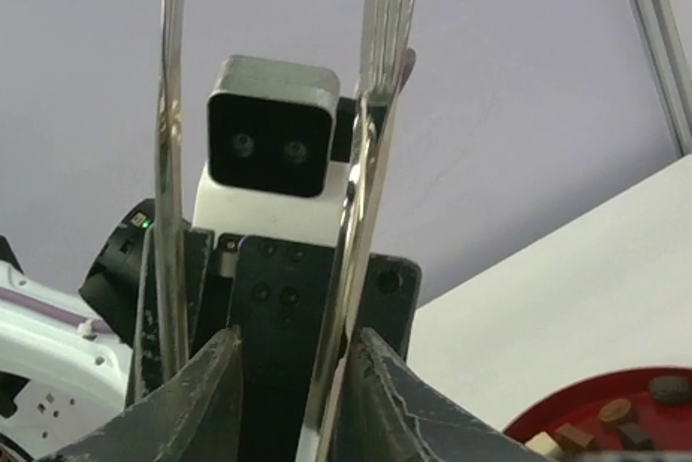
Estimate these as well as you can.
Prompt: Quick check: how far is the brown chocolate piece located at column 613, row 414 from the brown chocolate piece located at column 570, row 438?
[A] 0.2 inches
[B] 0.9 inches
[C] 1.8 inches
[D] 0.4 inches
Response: [C] 1.8 inches

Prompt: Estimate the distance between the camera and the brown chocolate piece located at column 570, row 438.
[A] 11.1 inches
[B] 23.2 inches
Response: [B] 23.2 inches

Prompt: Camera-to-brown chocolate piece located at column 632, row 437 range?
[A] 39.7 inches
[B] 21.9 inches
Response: [B] 21.9 inches

